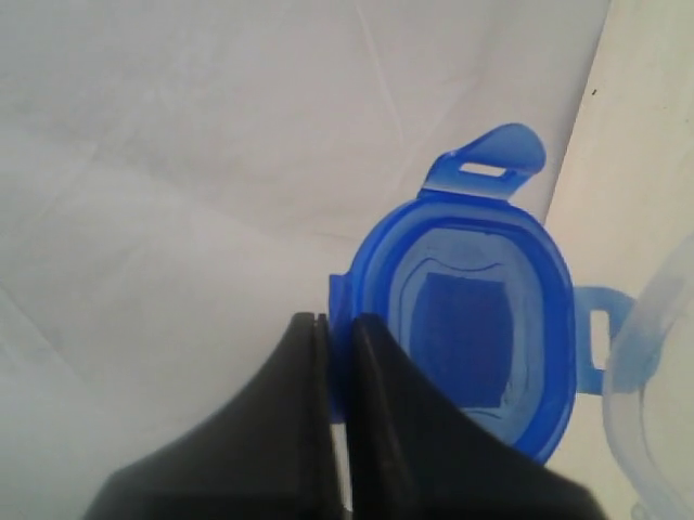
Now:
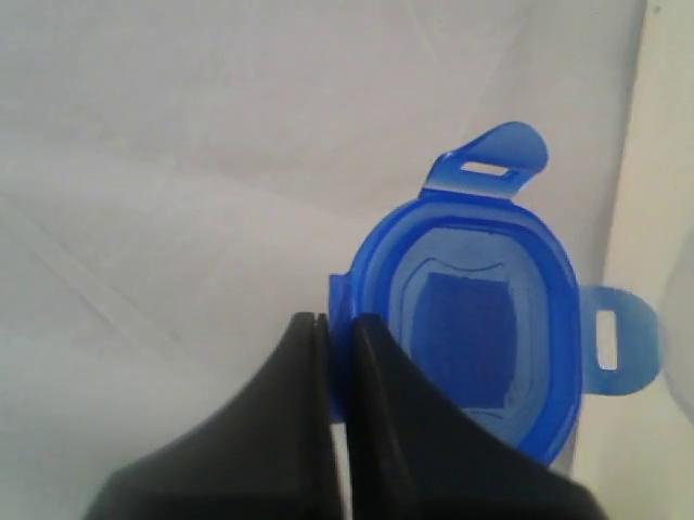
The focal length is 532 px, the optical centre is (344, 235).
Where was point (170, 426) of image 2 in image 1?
[37, 441]
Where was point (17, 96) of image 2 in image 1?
out of view
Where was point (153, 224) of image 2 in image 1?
[58, 211]
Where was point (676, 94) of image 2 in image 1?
[599, 166]
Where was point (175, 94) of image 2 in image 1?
[109, 78]
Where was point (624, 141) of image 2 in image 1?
[546, 204]
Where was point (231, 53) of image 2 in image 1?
[178, 48]
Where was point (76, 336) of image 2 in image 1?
out of view
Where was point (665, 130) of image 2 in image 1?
[586, 198]
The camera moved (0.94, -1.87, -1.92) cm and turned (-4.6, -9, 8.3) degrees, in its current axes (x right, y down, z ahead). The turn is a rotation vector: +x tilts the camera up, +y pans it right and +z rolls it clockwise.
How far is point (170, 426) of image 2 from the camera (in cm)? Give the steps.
In image 1: (37, 441)
Lens distortion: small
With the camera's turn undone = (37, 441) rotated by (4.6, 9, -8.3) degrees = (172, 413)
Disparity in y = 413 - 426 = -13 px
Pixels from centre = 413 - 235 = 178 px
Depth = (focal length × move down - pixels from centre × move ahead) / disparity = (532 × (-1.87) - 178 × (-1.92)) / (-13) = (-994.84 - (-341.76)) / (-13) = -653.08 / (-13) = 50.2 cm
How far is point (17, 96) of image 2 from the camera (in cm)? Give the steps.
In image 1: out of view, so can't triangulate
Estimated depth ≈ 53.7 cm
